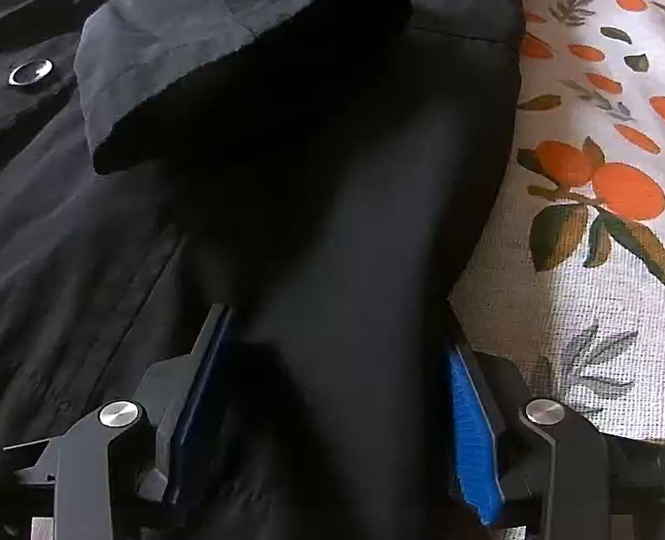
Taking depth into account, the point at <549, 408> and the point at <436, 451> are 2.7 cm apart.
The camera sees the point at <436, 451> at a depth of 9.8 cm.
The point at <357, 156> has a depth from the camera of 14.2 cm.
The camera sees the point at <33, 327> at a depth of 12.9 cm.
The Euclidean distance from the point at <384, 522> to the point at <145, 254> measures 9.5 cm.
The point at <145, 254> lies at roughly 13.9 cm from the camera.
